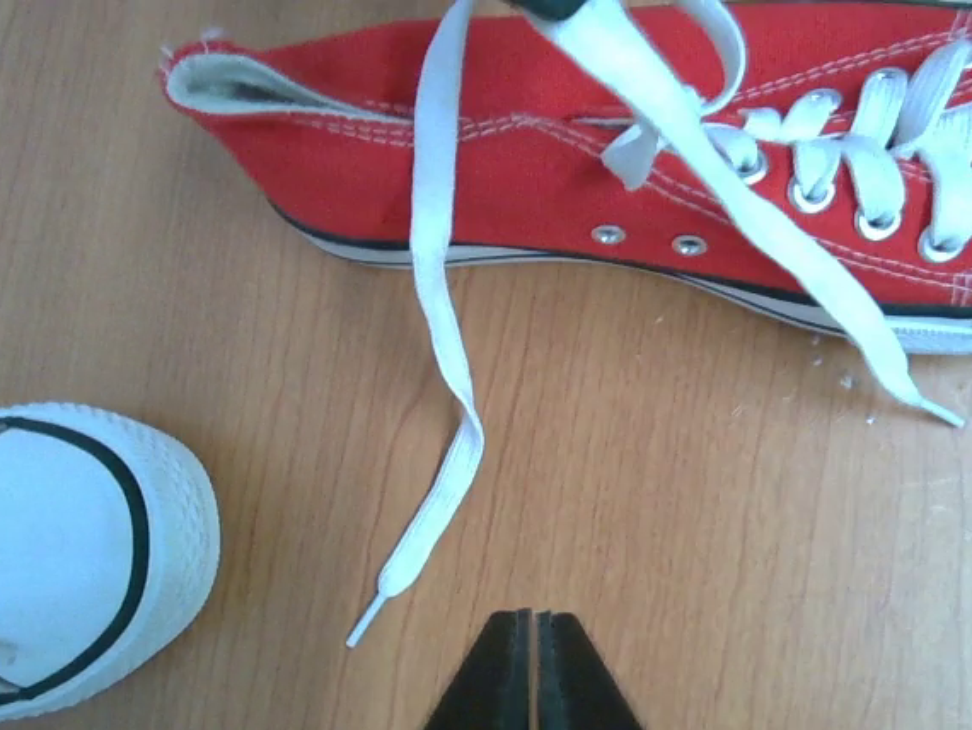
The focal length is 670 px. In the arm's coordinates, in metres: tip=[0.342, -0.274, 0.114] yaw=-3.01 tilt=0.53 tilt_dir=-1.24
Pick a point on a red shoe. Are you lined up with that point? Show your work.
Red shoe: pixel (868, 183)
Going straight down, the gripper lands at: (574, 557)
Offset right in the picture ≈ 0.066 m
Offset up in the picture ≈ 0.087 m
Picture right, in the arm's axes = (cos(yaw), sin(yaw)) = (cos(-3.01), sin(-3.01)) = (-0.991, -0.131)
Picture up, in the arm's axes = (-sin(yaw), cos(yaw)) = (0.131, -0.991)
Move = offset right × picture right + offset up × picture up = 0.066 × (-0.991, -0.131) + 0.087 × (0.131, -0.991) = (-0.054, -0.095) m
Target = tip + move = (0.342, -0.274) + (-0.054, -0.095) = (0.288, -0.369) m
Length of the move = √((-0.054)² + (-0.095)²) = 0.109 m
Lined up (within 0.02 m)? 0.109 ≥ 0.02, so no
